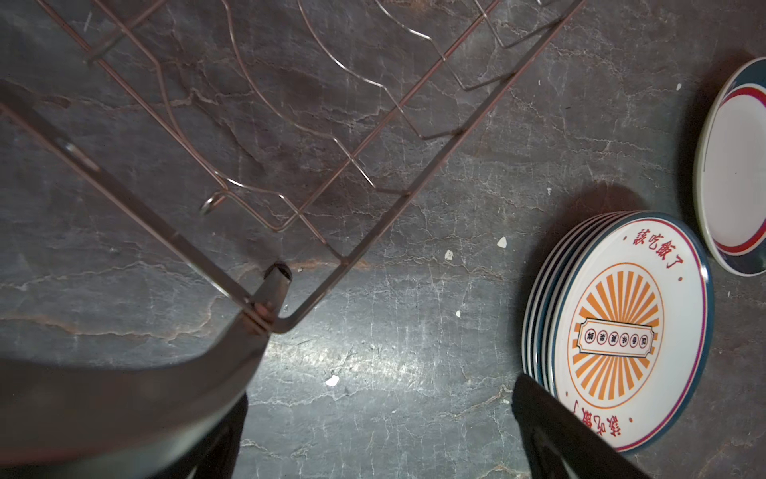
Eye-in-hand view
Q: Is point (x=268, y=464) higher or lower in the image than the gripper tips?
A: Lower.
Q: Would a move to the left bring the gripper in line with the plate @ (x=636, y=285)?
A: No.
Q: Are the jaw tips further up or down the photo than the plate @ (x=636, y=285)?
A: Down.
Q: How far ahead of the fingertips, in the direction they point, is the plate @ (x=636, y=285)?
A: Roughly 11.7 cm.
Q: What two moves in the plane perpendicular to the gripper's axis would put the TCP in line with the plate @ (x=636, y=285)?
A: Right: 21.2 cm, down: 4.3 cm.
